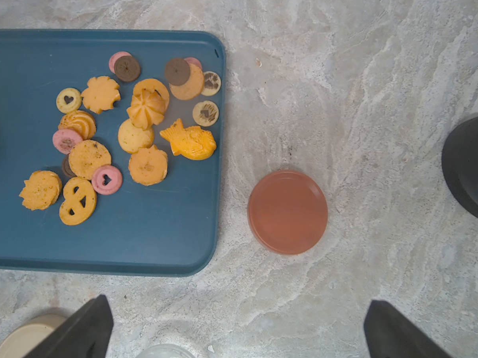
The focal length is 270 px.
Question: If a tracker's offset is estimated x minus true x (rightward positive), and it put the estimate on the terracotta lid seen at 286,200 when the truth was the beige lid seen at 28,336, is the offset negative or positive?
Answer: Positive.

Question: With y growing downward, would a filter keeping objects whose y is greater than the y of the beige lid seen at 28,336 keep the terracotta lid seen at 286,200?
Answer: No.

Question: To group a napkin with the beige lid seen at 28,336, which side of the photo, left or right, should it be placed on?
Answer: Left.

